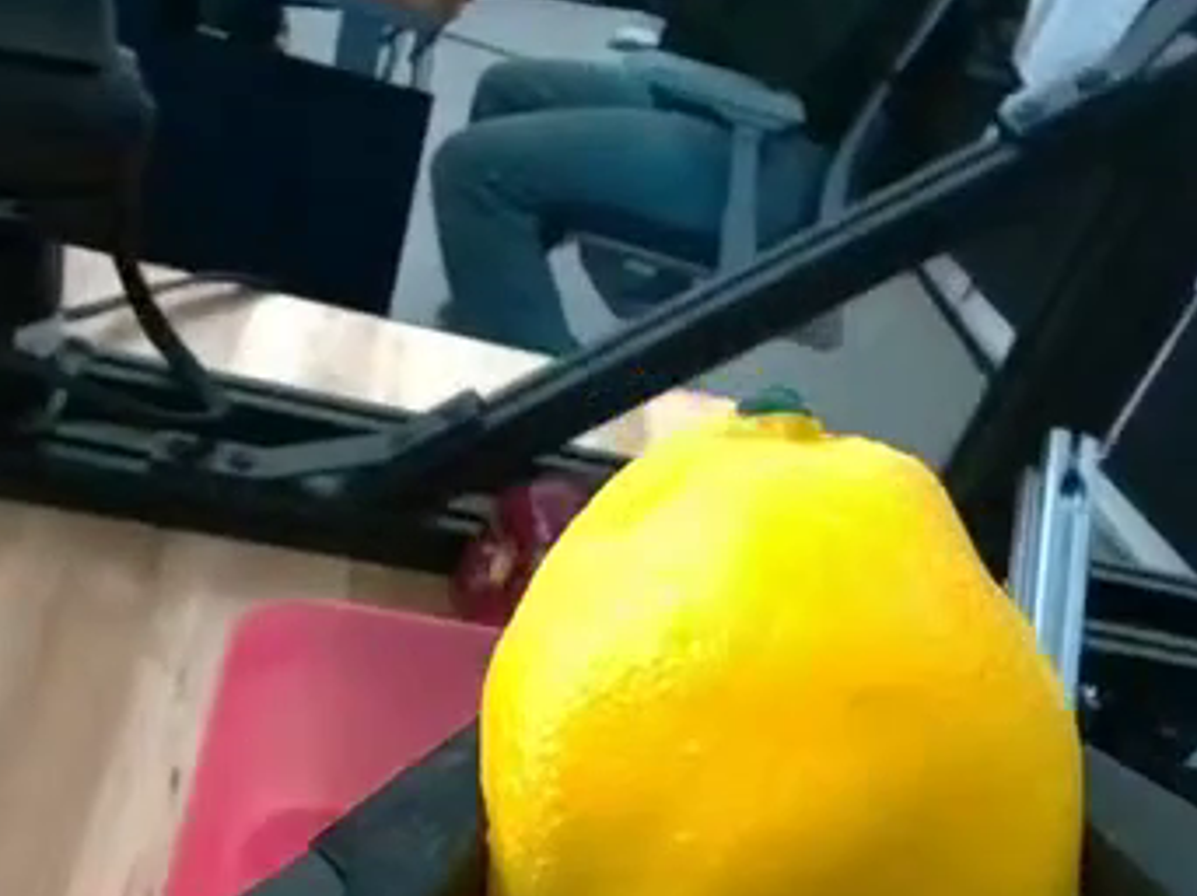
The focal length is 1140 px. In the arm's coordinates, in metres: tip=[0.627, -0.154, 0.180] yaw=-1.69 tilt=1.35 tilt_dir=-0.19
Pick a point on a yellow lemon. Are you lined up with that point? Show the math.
Yellow lemon: pixel (778, 799)
Going straight down, the gripper lands at: (756, 764)
Gap right in the picture ≈ -0.009 m
Gap up in the picture ≈ -0.028 m
Picture right, in the arm's axes = (cos(yaw), sin(yaw)) = (cos(-1.69), sin(-1.69)) = (-0.119, -0.993)
Picture up, in the arm's axes = (-sin(yaw), cos(yaw)) = (0.993, -0.119)
Move = gap right × picture right + gap up × picture up = -0.009 × (-0.119, -0.993) + (-0.028) × (0.993, -0.119) = (-0.027, 0.012) m
New position = tip + move = (0.627, -0.154) + (-0.027, 0.012) = (0.600, -0.142) m
Length of the move = √((-0.027)² + 0.012²) = 0.030 m
Lined up (within 0.02 m)? 0.030 ≥ 0.02, so no
